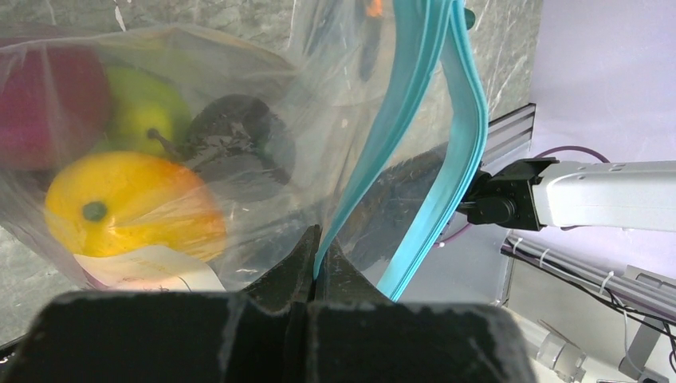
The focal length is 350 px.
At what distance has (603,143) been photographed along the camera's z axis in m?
0.558

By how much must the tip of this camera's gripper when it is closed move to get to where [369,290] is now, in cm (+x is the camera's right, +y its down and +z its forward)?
(1.4, 0.6, -6.7)

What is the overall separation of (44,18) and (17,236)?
132 mm

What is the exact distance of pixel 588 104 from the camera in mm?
554

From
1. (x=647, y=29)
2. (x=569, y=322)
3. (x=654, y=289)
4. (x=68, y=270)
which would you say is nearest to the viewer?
(x=68, y=270)

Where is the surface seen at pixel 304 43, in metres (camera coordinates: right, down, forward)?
(-0.028, -0.130, 0.297)

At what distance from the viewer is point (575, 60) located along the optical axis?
54.6 cm

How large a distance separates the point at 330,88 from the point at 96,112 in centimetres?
18.8

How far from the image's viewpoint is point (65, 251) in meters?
0.230

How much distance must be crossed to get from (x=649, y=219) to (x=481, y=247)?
38.2cm

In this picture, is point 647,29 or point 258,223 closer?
point 258,223

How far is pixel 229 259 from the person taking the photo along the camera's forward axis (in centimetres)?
31.5

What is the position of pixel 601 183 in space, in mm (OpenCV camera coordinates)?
(243, -10, 313)

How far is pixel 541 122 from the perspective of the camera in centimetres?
62.5

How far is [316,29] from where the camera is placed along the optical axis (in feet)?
0.980

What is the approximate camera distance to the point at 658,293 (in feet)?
1.886

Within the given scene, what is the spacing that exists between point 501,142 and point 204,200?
505mm

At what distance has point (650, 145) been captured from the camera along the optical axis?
51.1 centimetres

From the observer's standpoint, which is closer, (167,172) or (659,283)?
(167,172)

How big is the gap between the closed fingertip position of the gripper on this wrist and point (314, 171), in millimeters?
203

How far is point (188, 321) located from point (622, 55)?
670 mm

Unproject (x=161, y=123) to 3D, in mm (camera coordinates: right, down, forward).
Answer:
(-125, -50, 243)

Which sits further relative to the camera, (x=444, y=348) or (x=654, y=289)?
(x=654, y=289)

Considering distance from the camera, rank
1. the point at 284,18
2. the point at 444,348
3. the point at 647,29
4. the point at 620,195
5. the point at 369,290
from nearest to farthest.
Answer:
the point at 444,348, the point at 369,290, the point at 284,18, the point at 620,195, the point at 647,29

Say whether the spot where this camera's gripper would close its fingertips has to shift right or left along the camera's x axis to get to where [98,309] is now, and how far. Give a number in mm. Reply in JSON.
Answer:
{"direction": "left", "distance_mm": 17}

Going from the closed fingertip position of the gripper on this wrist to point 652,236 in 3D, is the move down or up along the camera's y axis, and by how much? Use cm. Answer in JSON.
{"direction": "down", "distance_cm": 5.3}

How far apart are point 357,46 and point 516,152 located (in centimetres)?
44.3
